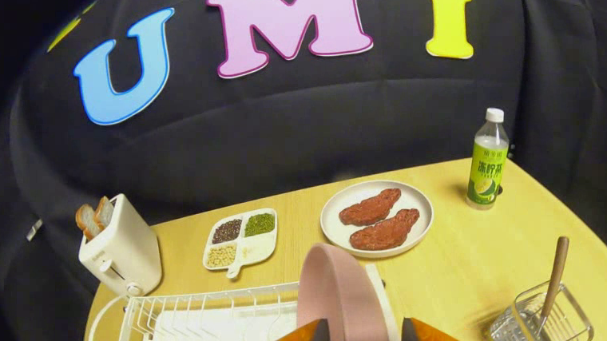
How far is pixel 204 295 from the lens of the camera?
29.4 cm

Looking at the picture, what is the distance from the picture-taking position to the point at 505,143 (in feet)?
1.08

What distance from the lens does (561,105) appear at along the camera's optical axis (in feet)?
1.62

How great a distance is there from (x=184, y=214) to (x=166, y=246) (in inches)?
5.52

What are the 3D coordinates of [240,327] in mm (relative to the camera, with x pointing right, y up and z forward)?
(-106, -245, 305)

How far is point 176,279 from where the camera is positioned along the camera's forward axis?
0.43 m

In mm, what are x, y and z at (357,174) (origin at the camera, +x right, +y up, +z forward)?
(139, -11, 672)

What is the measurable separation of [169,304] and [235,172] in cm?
37.3

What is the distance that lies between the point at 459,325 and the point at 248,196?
56.9 cm

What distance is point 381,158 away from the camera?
0.66m

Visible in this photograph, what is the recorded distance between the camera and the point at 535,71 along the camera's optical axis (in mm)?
539

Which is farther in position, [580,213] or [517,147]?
[517,147]

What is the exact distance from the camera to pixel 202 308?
0.34 m

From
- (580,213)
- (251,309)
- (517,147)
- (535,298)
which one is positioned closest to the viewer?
(535,298)

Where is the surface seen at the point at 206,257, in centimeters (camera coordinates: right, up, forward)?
(-19.3, -17.5, 45.0)

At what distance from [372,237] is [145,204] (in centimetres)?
61.5

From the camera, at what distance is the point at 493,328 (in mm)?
184

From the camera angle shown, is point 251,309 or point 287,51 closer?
point 251,309

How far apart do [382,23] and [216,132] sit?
47.1cm

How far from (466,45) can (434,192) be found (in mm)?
491

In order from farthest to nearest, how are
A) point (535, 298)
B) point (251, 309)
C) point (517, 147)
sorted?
point (517, 147)
point (251, 309)
point (535, 298)

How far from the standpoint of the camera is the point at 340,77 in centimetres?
55.9
